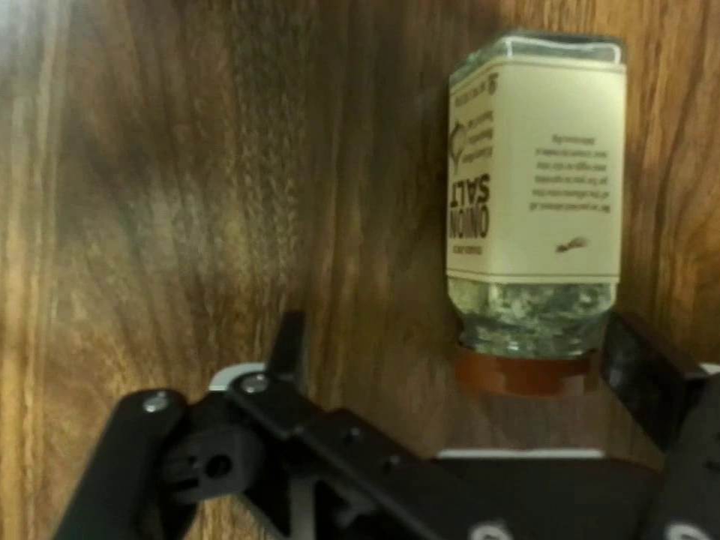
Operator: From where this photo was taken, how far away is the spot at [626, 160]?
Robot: The camera is separated from the spot at [626, 160] by 0.210 meters.
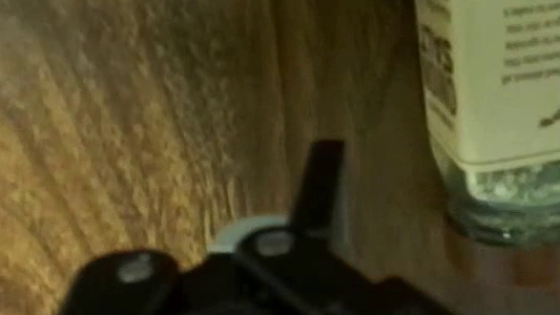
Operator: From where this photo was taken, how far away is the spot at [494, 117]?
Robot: The camera is separated from the spot at [494, 117] by 0.174 meters.
